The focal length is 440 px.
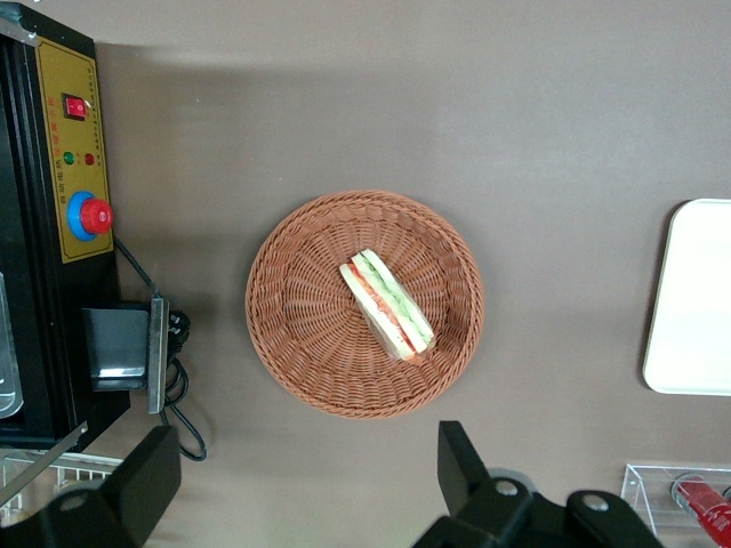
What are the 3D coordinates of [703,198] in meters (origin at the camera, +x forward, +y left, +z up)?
(0.556, -0.422, 0.103)

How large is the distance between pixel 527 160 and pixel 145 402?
62.5cm

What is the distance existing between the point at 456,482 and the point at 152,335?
498mm

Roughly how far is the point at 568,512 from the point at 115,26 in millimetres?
660

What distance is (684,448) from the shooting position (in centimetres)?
63.3

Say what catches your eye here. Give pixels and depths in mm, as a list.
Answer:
- round reddish-brown basket [297, 341]: 597 mm
- cream tray [697, 298]: 582 mm
- sandwich [390, 305]: 502 mm

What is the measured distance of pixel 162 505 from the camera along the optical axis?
13.2 cm

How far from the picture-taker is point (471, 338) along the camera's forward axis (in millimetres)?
545

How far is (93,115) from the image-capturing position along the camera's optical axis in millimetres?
527

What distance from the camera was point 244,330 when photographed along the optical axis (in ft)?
2.007

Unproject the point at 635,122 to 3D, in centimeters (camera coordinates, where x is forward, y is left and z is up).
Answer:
(53.8, -32.6, 19.2)

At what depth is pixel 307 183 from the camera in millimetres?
565

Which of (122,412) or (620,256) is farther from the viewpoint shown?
(122,412)

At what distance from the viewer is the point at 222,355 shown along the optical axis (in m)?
0.621

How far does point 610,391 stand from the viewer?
61.7 centimetres

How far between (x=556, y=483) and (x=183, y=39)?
0.786 m

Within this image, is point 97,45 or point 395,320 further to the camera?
point 97,45

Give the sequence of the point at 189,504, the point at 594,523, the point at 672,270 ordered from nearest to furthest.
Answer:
the point at 594,523 < the point at 672,270 < the point at 189,504
